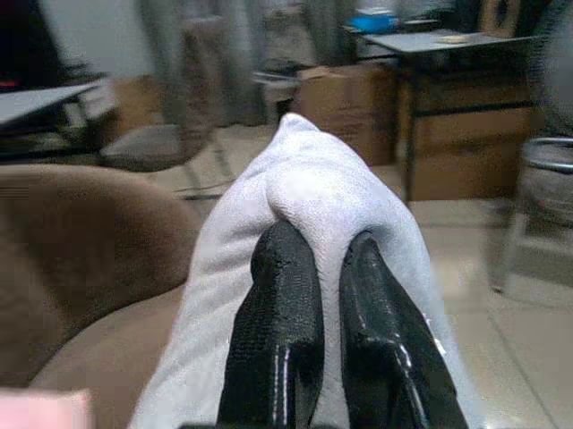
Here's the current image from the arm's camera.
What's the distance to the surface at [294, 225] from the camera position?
~8.5 cm
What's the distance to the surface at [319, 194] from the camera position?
~8.7 cm
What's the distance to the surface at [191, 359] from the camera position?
~10.7 cm
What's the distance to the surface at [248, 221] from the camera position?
~11.2 cm
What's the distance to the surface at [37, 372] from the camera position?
~65.6 cm
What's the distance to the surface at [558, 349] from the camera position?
~94.8 cm
